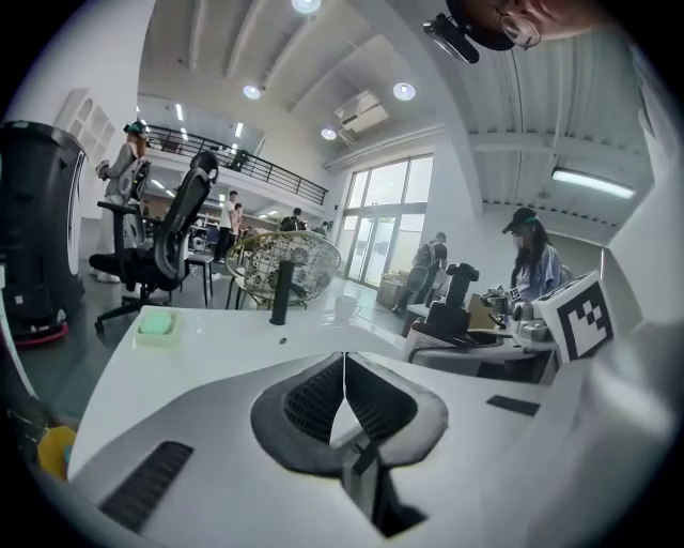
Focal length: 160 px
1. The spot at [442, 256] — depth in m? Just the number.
2.49
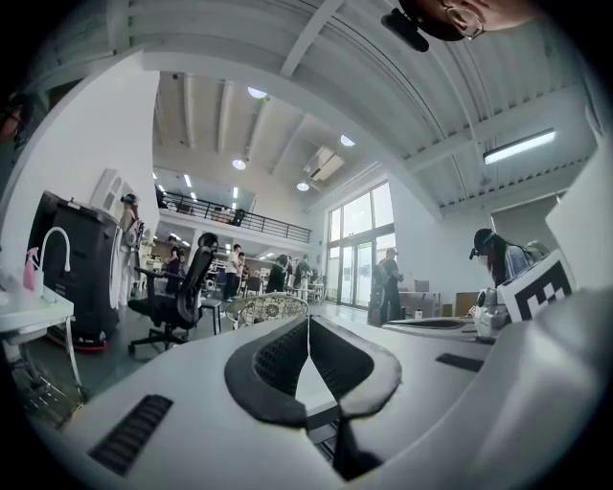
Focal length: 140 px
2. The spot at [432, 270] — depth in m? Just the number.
2.58
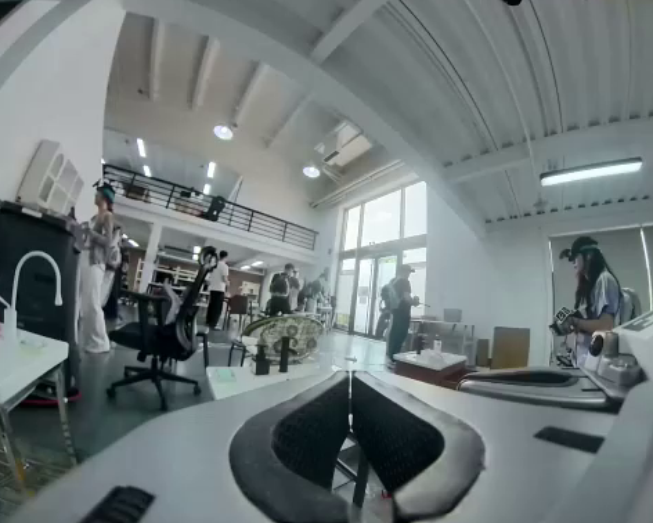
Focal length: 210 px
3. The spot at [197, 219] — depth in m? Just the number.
5.21
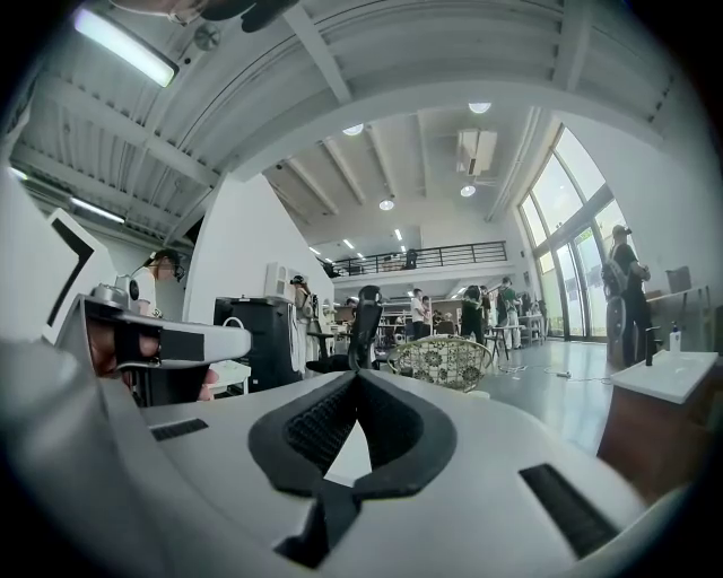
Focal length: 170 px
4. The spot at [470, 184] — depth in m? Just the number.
4.46
